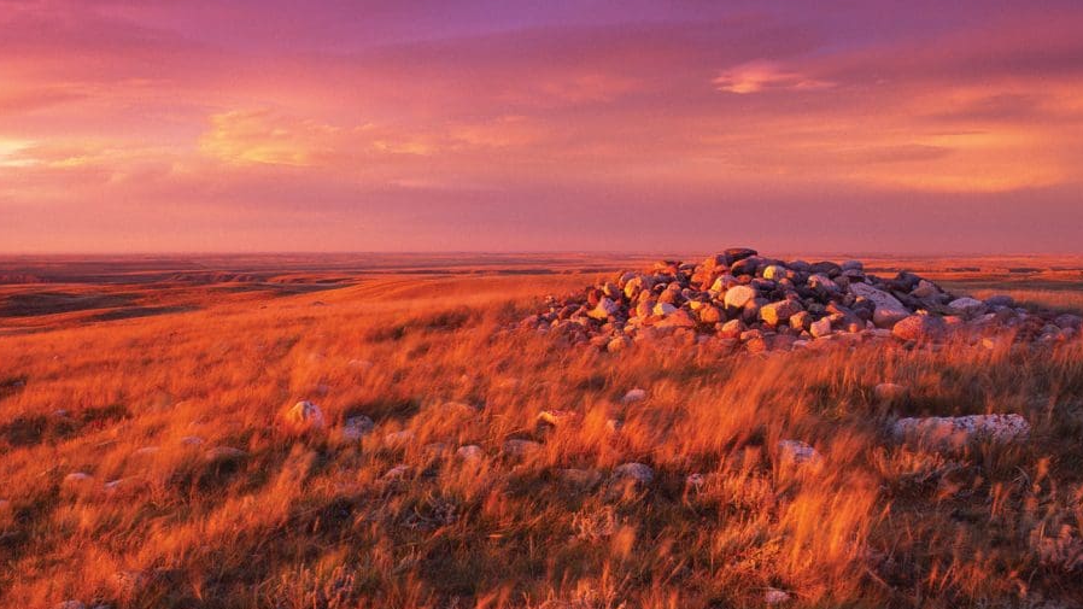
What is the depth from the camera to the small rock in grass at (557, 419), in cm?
614.5
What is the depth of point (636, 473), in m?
4.926
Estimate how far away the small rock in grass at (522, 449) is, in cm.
560.2
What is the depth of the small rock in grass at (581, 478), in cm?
493.0
